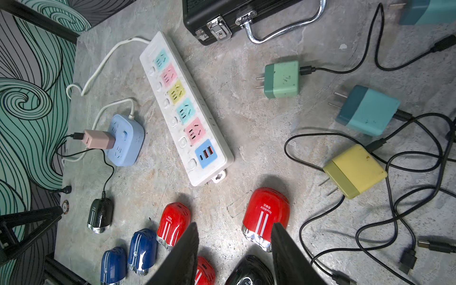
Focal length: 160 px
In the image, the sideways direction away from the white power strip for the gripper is right.
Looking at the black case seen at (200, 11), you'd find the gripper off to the right in this shot.
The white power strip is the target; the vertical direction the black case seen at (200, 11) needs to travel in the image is down.
